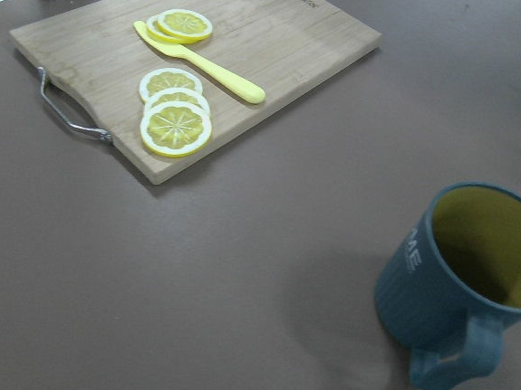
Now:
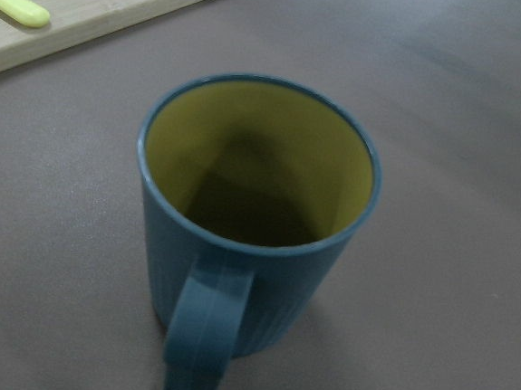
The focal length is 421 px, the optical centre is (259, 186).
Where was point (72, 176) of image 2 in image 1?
[304, 223]
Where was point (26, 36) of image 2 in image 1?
[252, 111]
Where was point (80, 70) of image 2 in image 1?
[285, 134]
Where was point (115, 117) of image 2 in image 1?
[319, 174]
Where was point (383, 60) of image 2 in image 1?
[509, 113]
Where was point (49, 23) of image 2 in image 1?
[264, 99]
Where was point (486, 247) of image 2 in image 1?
out of view
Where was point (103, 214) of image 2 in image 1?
[331, 252]
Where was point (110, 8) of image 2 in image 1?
[298, 80]
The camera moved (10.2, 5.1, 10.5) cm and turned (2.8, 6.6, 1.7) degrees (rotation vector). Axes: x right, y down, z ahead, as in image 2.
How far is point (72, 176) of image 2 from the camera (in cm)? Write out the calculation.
Same point in image 1: (304, 223)
Lens distortion: small
Corrected for the turn = (304, 223) rotated by (-2.8, -6.6, -1.7) degrees = (257, 243)
Disparity in x = 257 − 72 = 185 px
Pixels from centre = 257 − 259 = -2 px
Depth = (focal length × move right − pixels from centre × move ahead) ÷ disparity = (421 × 10.2 − (-2) × 10.5) ÷ 185 = (4294.2 − (-21)) ÷ 185 = 4315.2 ÷ 185 = 23.3 cm
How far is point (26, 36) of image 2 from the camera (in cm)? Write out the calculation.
Same point in image 1: (252, 111)
Lens distortion: small
Corrected for the turn = (252, 111) rotated by (-2.8, -6.6, -1.7) degrees = (201, 132)
Disparity in x = 201 − 26 = 175 px
Pixels from centre = 201 − 259 = -58 px
Depth = (focal length × move right − pixels from centre × move ahead) ÷ disparity = (421 × 10.2 − (-58) × 10.5) ÷ 175 = (4294.2 − (-609)) ÷ 175 = 4903.2 ÷ 175 = 28.0 cm
